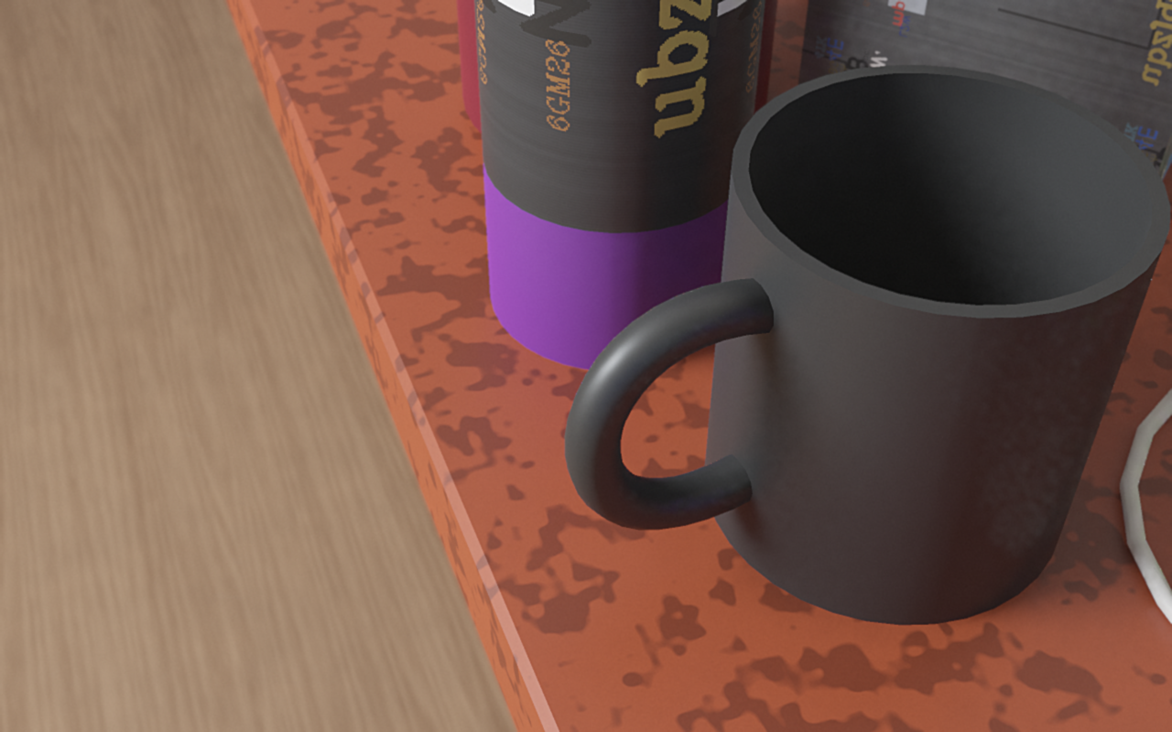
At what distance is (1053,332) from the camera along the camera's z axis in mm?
224

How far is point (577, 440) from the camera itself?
24.2 centimetres

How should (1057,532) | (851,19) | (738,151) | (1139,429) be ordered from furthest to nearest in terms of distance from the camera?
(851,19) → (1139,429) → (1057,532) → (738,151)

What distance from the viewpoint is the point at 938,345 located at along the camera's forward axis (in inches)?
8.85

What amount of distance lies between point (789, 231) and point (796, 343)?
5.6cm

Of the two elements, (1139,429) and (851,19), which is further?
(851,19)

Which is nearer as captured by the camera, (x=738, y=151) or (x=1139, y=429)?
(x=738, y=151)

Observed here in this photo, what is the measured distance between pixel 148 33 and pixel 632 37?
1.698 metres

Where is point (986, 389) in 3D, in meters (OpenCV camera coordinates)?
(0.065, 0.004, 0.231)

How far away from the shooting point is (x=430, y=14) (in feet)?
1.463

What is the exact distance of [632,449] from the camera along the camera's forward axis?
1.009 feet

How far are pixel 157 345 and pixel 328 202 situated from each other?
1069 millimetres

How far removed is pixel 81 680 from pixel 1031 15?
0.962 m

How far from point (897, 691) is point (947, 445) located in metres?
0.052

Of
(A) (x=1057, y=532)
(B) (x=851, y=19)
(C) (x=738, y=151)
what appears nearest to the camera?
(C) (x=738, y=151)

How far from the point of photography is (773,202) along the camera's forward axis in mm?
279

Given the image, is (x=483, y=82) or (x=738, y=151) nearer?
(x=738, y=151)

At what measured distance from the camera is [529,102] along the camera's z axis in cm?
28.4

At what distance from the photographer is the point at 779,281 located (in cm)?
23.6

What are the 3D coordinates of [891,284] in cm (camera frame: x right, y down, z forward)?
(6.6, -1.8, 30.8)

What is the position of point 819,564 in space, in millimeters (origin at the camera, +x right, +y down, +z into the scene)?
(44, 38, 269)

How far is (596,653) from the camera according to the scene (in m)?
0.268

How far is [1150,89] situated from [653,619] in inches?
7.25
